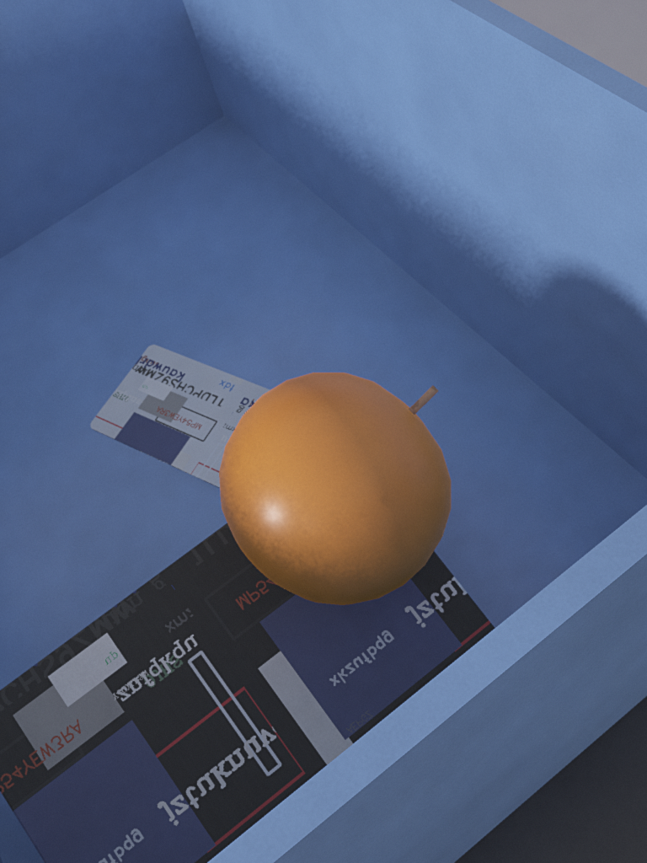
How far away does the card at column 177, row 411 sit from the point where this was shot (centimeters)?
41.4 cm
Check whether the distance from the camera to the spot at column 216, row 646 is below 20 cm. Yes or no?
no
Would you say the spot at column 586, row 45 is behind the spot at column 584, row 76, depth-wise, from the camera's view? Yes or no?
yes
